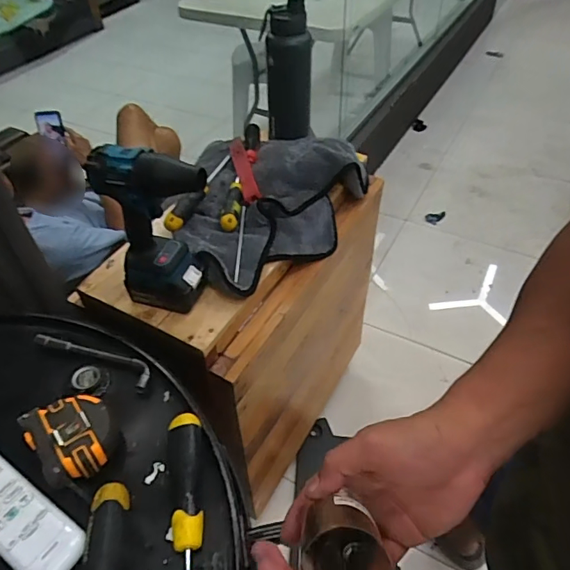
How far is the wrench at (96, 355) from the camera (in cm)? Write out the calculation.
Edge pixels: (37, 334), (147, 386)
True size across the view ≈ 13.1 cm
Size in pixels = √((147 − 37)² + (386 − 334)²) = 122 px
Focal length ≈ 480 px
Distance = focal length × true size ÷ size in pixels = 480 × 13.1 ÷ 122 = 51.5 cm
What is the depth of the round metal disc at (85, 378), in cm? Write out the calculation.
Edge pixels: (71, 378), (101, 378)
True size across the view ≈ 3.2 cm
Size in pixels = 101 − 71 = 30 px
Distance = focal length × true size ÷ size in pixels = 480 × 3.2 ÷ 30 = 51.2 cm
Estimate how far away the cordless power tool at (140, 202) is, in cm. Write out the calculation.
Edge pixels: (146, 150), (146, 304)
True size across the view ≈ 22.0 cm
Size in pixels = 304 − 150 = 154 px
Distance = focal length × true size ÷ size in pixels = 480 × 22.0 ÷ 154 = 68.6 cm
